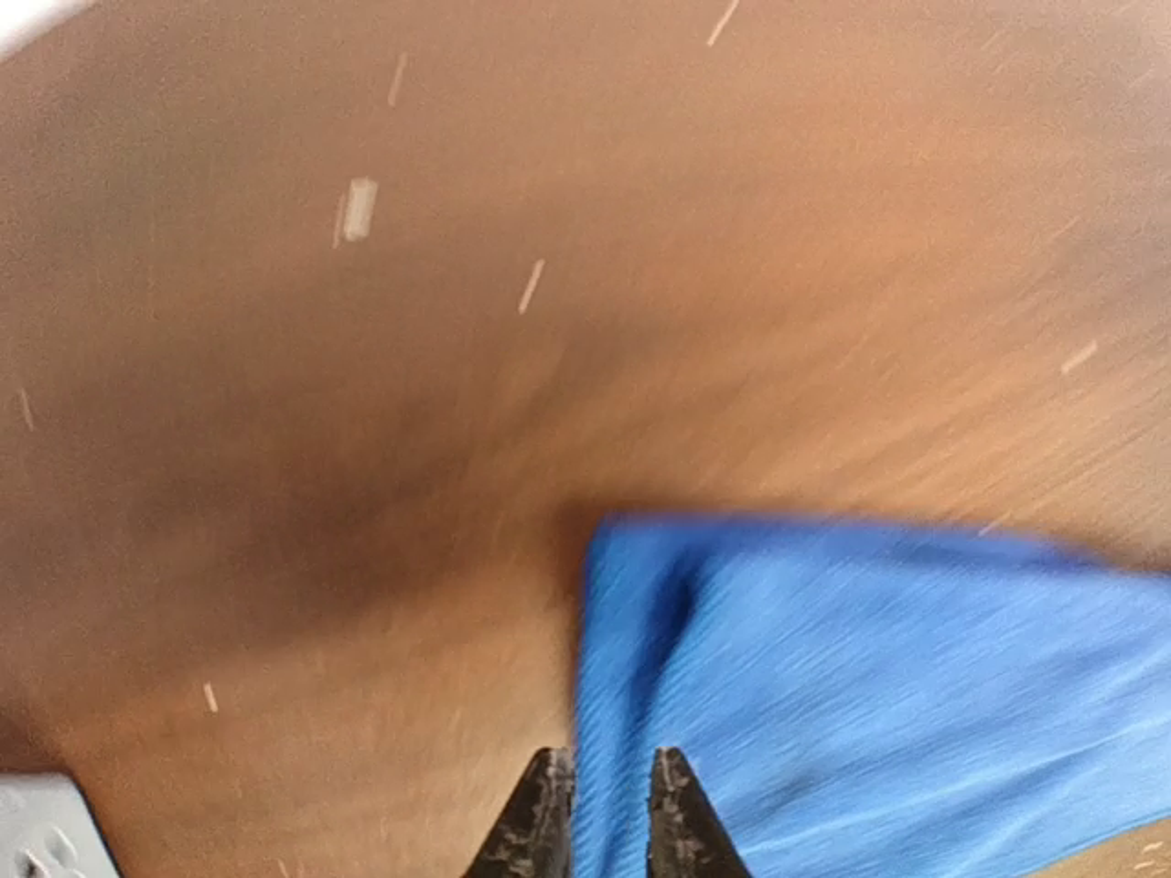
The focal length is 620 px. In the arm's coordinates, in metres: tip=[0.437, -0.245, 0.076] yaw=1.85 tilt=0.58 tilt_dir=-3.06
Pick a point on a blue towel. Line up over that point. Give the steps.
Blue towel: pixel (904, 703)
Spot straight below the gripper: (578, 697)
Error right in the image ≈ 0.099 m
Error up in the image ≈ -0.011 m
Image right, in the arm's axes = (cos(yaw), sin(yaw)) = (cos(1.85), sin(1.85)) = (-0.276, 0.961)
Image up, in the arm's axes = (-sin(yaw), cos(yaw)) = (-0.961, -0.276)
Move = error right × image right + error up × image up = 0.099 × (-0.276, 0.961) + (-0.011) × (-0.961, -0.276) = (-0.017, 0.098) m
New position = tip + move = (0.437, -0.245) + (-0.017, 0.098) = (0.420, -0.147) m
Distance to move = √((-0.017)² + 0.098²) = 0.099 m
Lined up before moving (within 0.02 m)? 0.099 ≥ 0.02, so no
